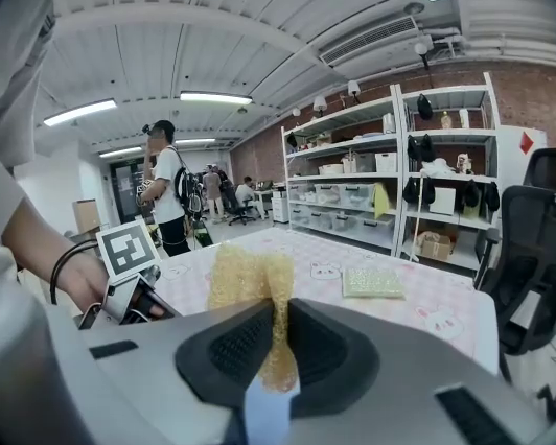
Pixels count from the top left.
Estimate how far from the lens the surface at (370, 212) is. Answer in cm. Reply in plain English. From where the picture was taken, the surface at (370, 212) is about 190.3 cm away.
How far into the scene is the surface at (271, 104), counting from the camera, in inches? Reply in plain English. Relative to the camera, the surface at (271, 104) sits at a depth of 127.3 in.
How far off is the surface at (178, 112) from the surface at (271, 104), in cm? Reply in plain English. The direct distance between the surface at (271, 104) and the surface at (178, 112) works out to 213.5 cm.
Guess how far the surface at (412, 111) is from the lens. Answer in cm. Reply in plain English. The surface at (412, 111) appears at a camera distance of 129.1 cm.
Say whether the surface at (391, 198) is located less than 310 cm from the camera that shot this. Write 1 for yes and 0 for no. 1
